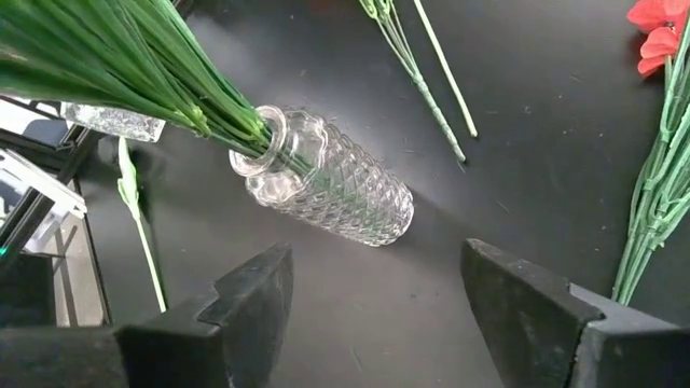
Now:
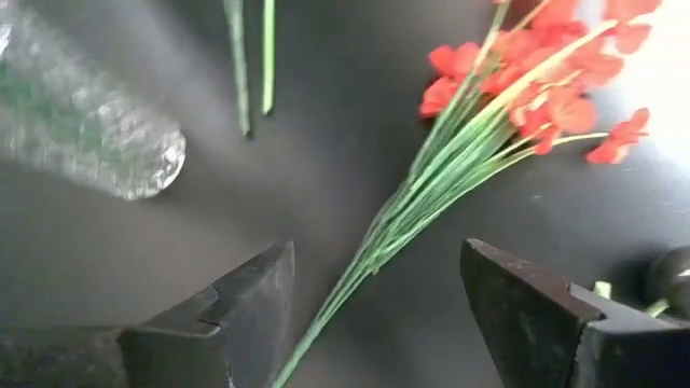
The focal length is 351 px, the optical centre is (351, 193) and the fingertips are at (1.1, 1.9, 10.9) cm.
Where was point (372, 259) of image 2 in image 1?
[652, 232]
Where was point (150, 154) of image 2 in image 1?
[393, 208]
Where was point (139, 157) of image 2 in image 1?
[388, 212]
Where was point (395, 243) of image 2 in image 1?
[674, 207]
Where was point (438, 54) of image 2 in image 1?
[638, 10]
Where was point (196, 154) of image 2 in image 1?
[422, 202]
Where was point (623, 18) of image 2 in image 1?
out of view
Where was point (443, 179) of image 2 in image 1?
out of view
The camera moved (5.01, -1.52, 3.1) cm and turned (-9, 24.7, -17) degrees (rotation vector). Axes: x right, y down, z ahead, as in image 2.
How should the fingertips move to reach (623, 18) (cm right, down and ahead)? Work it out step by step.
In image 1: out of view, so can't triangulate
Depth ≈ 17.1 cm
Right of the camera ≈ 13.4 cm
Down from the camera ≈ -8.6 cm
Offset = (right, down, depth) - fingertips = (13.4, -8.6, 17.1) - (1.1, 1.9, 10.9) = (12.3, -10.5, 6.2) cm
Between the fingers? no
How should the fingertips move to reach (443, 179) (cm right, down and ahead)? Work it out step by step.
In image 1: out of view, so can't triangulate
Depth ≈ 19.0 cm
Right of the camera = (x - centre x) * depth / focal length = (443 - 351) * 19.0 / 351 = 5.0 cm
Down from the camera = (y - centre y) * depth / focal length = (179 - 193) * 19.0 / 351 = -0.8 cm
Offset = (right, down, depth) - fingertips = (5.0, -0.8, 19.0) - (1.1, 1.9, 10.9) = (3.9, -2.7, 8.1) cm
Between the fingers? no
